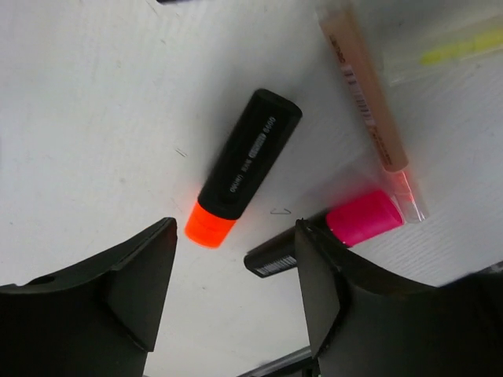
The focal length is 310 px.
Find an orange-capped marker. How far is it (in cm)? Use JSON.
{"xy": [244, 161], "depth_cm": 14.9}
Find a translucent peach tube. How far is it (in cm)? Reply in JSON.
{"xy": [369, 94], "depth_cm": 12.4}
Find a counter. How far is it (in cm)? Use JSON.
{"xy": [94, 118], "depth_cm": 16.1}
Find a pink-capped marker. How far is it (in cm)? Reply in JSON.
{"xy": [357, 220], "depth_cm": 16.3}
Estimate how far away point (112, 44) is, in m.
0.13
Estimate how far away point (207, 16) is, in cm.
12.0
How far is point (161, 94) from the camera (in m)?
0.15
